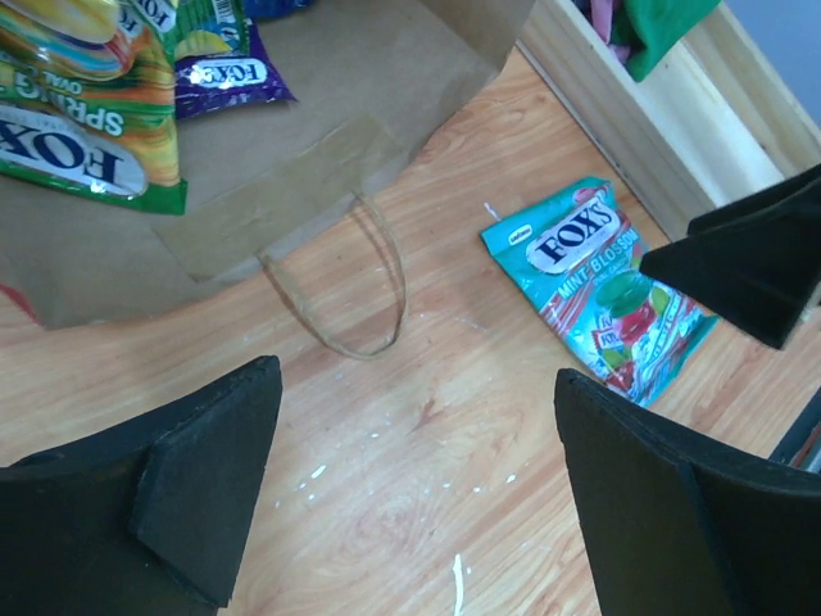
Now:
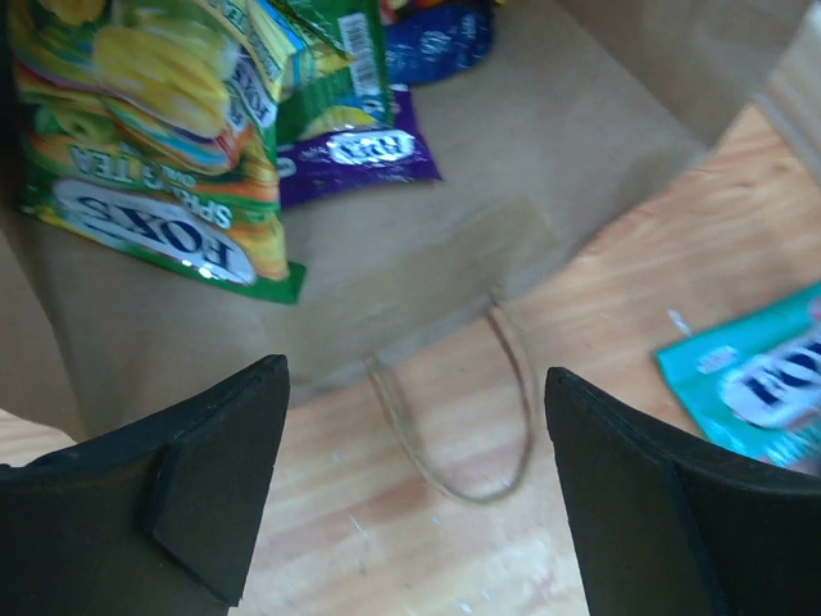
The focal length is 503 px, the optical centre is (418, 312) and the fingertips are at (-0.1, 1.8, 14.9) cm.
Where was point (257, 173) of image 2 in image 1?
[155, 77]
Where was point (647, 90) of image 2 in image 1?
[450, 27]
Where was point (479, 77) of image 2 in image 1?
[313, 16]
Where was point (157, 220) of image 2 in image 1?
[31, 132]
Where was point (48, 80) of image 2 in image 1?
out of view
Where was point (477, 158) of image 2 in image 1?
[322, 85]
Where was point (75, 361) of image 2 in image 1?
out of view
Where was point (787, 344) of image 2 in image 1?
[564, 220]
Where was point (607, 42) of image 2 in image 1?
out of view
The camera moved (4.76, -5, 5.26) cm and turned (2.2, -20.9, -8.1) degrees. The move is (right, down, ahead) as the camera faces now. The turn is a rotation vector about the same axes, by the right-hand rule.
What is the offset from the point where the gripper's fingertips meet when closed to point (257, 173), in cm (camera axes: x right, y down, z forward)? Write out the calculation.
Match in image 1: (155, 77)
Lens distortion: small
With the camera's turn undone = (155, 77) rotated by (-2.2, 20.9, 8.1) degrees = (390, 103)
Parallax in x = 390 - 257 = 133 px
Pixels from centre = 390 - 418 = -28 px
Depth = (focal length * move right - pixels from centre * move ahead) / parallax = (503 * 4.76 - (-28) * 5.26) / 133 = (2394.28 - (-147.28)) / 133 = 2541.56 / 133 = 19.1 cm
Right of the camera = (x - centre x) * depth / focal length = (257 - 418) * 19.1 / 503 = -6.1 cm
Down from the camera = (y - centre y) * depth / focal length = (173 - 312) * 19.1 / 503 = -5.3 cm
Offset = (right, down, depth) - fingertips = (-6.1, -5.3, 19.1) - (-0.1, 1.8, 14.9) = (-6.0, -7.1, 4.2) cm
Between the fingers? no
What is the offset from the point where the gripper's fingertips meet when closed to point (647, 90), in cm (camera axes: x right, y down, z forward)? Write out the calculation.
Match in image 1: (450, 27)
Lens distortion: small
With the camera's turn undone = (450, 27) rotated by (-2.2, 20.9, 8.1) degrees = (689, 44)
Parallax in y = 44 - 90 = -46 px
Pixels from centre = 44 - 312 = -268 px
Depth = (focal length * move down - pixels from centre * move ahead) / parallax = (503 * (-5) - (-268) * 5.26) / (-46) = (-2515 - (-1409.68)) / (-46) = -1105.32 / (-46) = 24.0 cm
Right of the camera ≈ 11.1 cm
Down from the camera ≈ -10.8 cm
Offset = (right, down, depth) - fingertips = (11.1, -10.8, 24.0) - (-0.1, 1.8, 14.9) = (11.2, -12.6, 9.1) cm
Between the fingers? no
